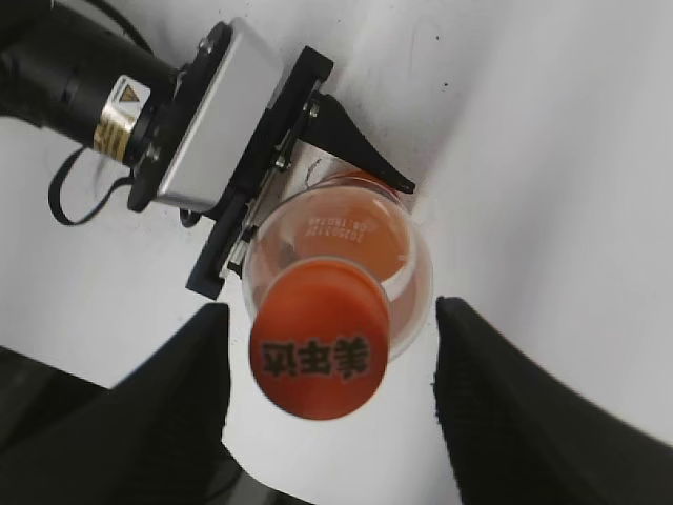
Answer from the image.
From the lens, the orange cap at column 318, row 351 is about 4.0 in away.
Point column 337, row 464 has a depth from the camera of 14.1 in.
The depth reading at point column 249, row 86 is 7.5 in.
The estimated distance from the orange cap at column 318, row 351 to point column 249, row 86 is 4.7 in.
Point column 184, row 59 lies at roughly 13.0 in from the camera.
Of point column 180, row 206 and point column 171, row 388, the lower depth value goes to point column 171, row 388.
